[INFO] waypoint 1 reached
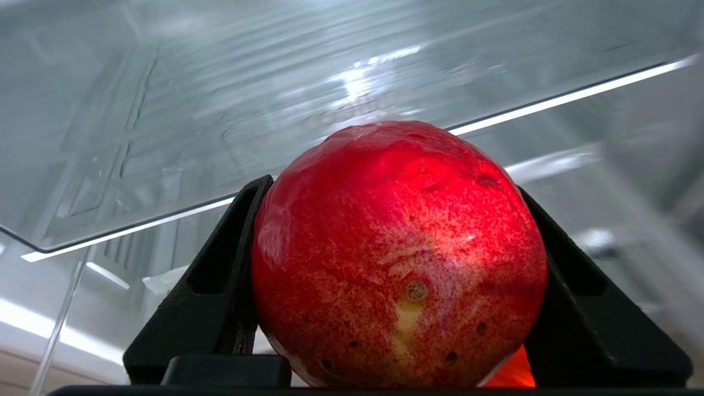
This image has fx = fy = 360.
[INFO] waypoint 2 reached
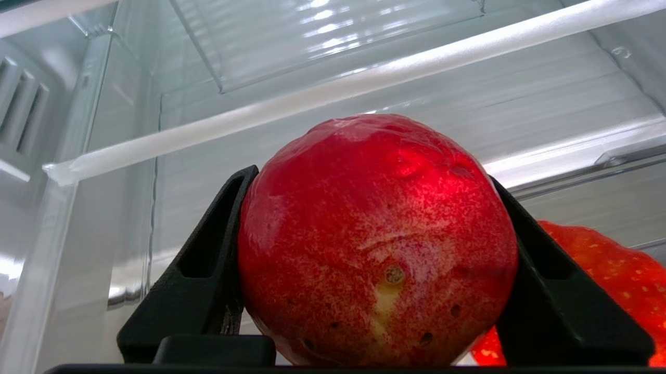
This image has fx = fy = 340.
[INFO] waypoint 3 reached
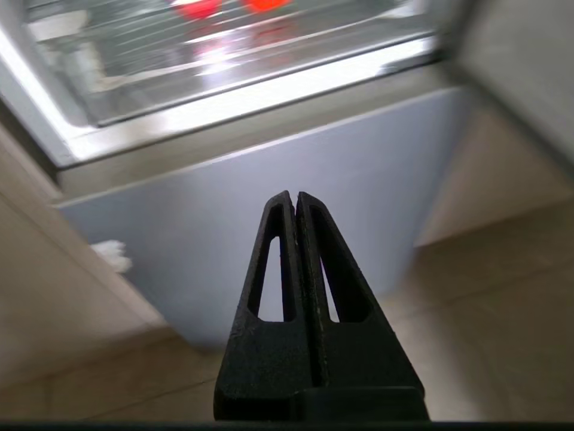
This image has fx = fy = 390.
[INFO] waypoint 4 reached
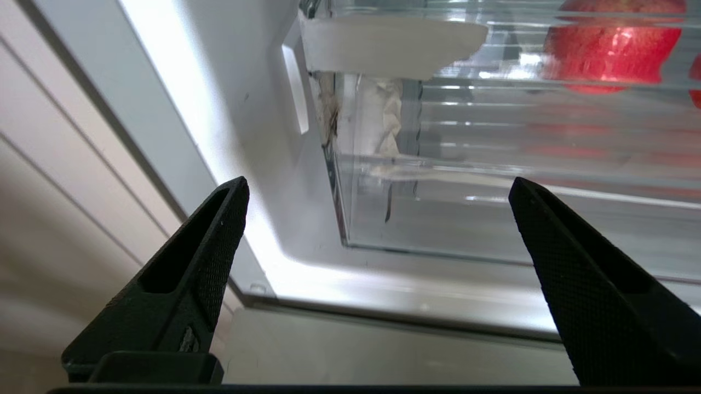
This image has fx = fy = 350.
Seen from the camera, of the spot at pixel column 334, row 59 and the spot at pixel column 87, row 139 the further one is the spot at pixel column 87, row 139.
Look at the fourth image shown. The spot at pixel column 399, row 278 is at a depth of 0.21 m.
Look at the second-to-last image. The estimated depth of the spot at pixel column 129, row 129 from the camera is 0.48 m.
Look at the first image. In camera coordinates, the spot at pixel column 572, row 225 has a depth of 0.34 m.
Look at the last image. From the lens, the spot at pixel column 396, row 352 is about 0.23 m away.
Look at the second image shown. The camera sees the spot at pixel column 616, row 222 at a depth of 0.24 m.
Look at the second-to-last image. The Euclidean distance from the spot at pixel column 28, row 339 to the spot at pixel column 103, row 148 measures 0.64 m.
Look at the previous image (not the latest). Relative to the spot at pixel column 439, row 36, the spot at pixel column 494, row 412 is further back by 0.48 m.
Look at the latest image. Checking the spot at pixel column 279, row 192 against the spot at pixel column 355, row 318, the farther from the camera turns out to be the spot at pixel column 355, row 318.
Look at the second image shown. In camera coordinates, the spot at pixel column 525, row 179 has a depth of 0.26 m.
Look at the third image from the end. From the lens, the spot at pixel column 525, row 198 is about 0.25 m away.
